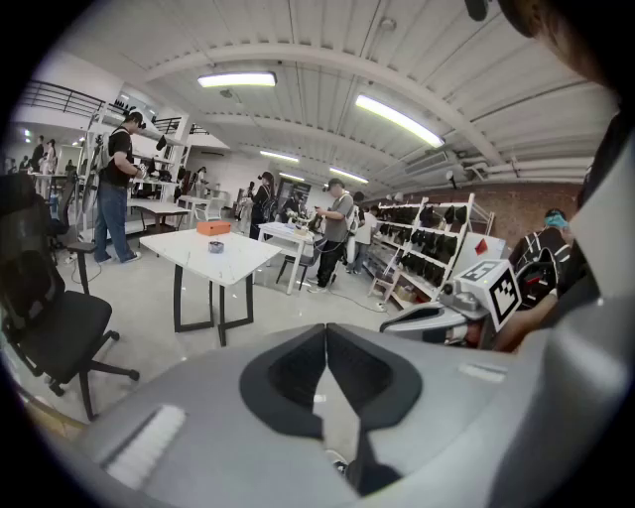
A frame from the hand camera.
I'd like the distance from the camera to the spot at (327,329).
approximately 11 centimetres
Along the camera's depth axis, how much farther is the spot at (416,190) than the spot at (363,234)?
approximately 57 centimetres
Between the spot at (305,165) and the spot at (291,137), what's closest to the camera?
the spot at (291,137)
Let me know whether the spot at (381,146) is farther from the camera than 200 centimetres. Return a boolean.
true
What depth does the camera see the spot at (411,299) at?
approximately 234 centimetres
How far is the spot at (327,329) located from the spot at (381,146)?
approximately 369 centimetres
